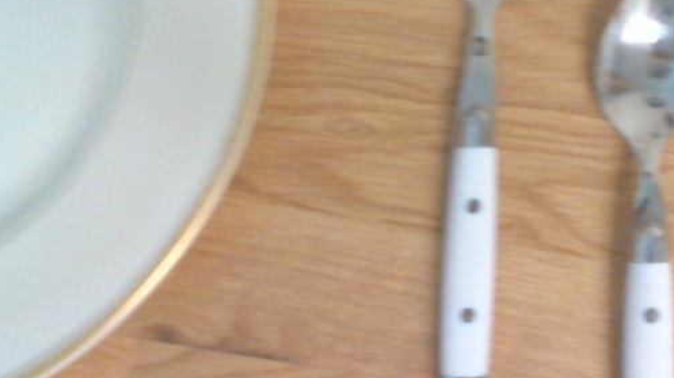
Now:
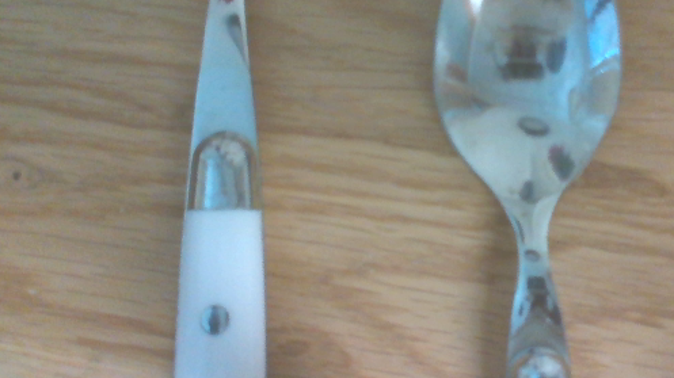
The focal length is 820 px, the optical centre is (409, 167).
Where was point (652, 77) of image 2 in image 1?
out of view
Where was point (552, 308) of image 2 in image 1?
[659, 201]
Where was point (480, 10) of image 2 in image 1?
[628, 39]
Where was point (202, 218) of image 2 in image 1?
[465, 151]
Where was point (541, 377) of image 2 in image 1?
[652, 237]
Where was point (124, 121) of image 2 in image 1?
[414, 97]
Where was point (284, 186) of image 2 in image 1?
[503, 135]
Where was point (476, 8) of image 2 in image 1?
[626, 38]
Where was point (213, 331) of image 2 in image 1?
[471, 212]
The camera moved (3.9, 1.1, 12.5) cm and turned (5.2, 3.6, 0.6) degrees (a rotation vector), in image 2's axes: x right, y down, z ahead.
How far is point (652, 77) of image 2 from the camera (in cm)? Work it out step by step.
Match in image 1: out of view, so can't triangulate
Depth by eye ≈ 16.1 cm
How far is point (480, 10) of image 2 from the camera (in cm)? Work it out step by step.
Match in image 1: (628, 39)
Lens distortion: small
With the camera's turn undone = (628, 39) rotated by (-5.2, -3.6, -0.6) degrees = (571, 114)
Disparity in y = 114 − 10 = 104 px
Pixels from centre = 114 − 167 = -53 px
Depth = (focal length × move down − pixels from centre × move ahead) / disparity = (820 × 1.1 − (-53) × 12.5) / 104 = (902 − (-662.5)) / 104 = 1564.5 / 104 = 15.0 cm
